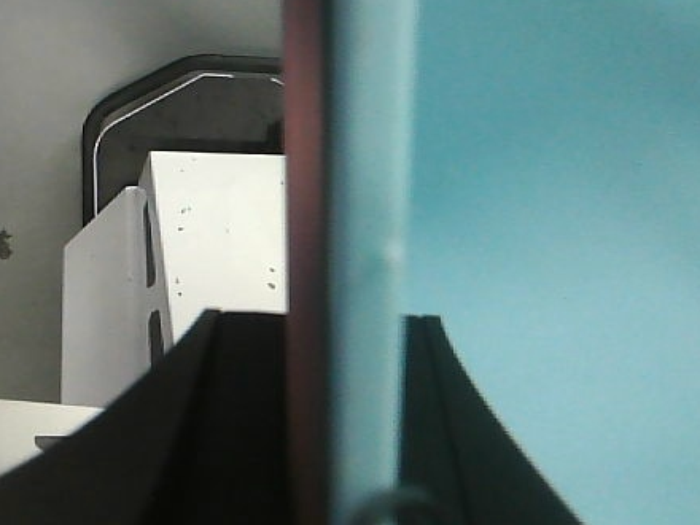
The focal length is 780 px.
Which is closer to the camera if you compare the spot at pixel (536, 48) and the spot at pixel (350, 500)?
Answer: the spot at pixel (350, 500)
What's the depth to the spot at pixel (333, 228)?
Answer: 7.6 cm
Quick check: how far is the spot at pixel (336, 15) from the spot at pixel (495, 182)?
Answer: 10.9 cm
